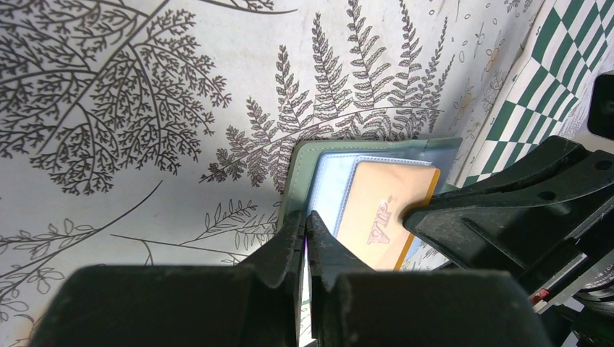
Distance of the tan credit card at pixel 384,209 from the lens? 7.0 inches
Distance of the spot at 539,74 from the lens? 11.5 inches
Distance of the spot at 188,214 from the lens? 4.4 inches
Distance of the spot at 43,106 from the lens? 2.9 inches
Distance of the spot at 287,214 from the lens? 5.6 inches
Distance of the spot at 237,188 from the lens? 4.8 inches
